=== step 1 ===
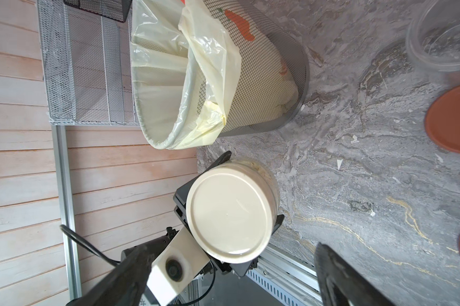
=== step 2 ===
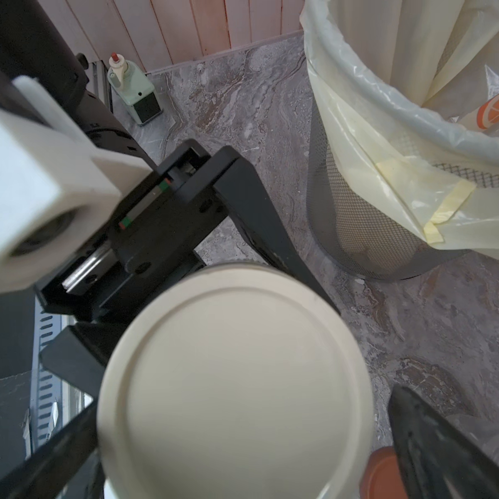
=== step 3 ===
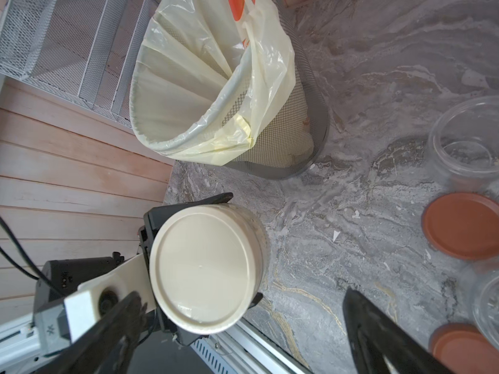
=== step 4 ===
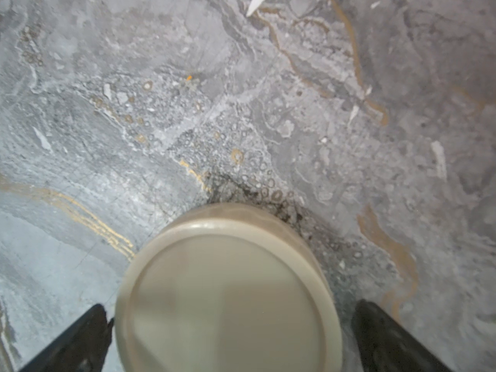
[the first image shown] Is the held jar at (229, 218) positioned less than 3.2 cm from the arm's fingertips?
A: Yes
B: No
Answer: B
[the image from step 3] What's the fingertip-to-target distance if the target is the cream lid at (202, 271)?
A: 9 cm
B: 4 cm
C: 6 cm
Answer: C
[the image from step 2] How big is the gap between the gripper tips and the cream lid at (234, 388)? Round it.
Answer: 2 cm.
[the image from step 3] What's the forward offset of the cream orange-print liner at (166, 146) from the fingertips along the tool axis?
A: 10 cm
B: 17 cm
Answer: B
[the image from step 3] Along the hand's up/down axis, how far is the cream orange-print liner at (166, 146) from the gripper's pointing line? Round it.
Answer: Up: 2 cm.
